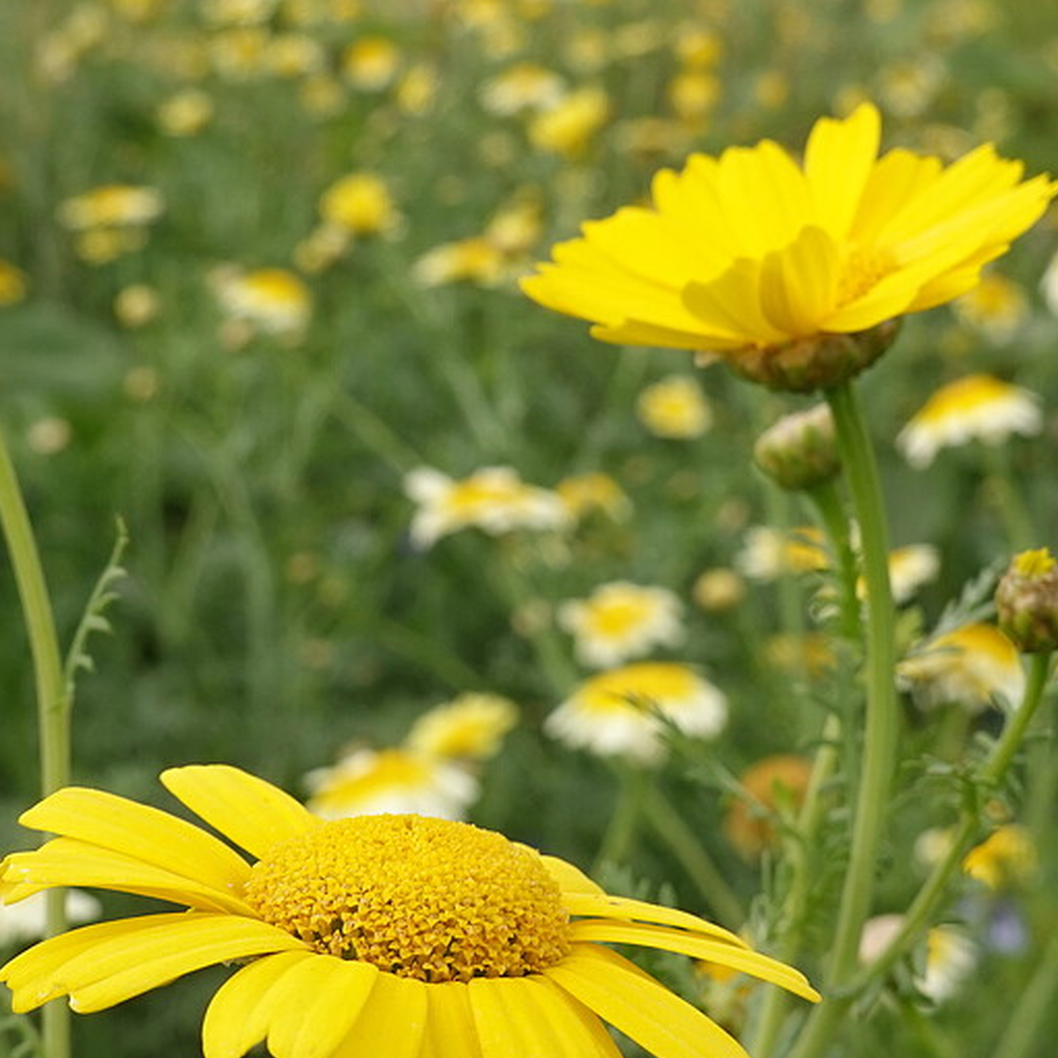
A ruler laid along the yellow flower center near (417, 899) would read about 23 millimeters.
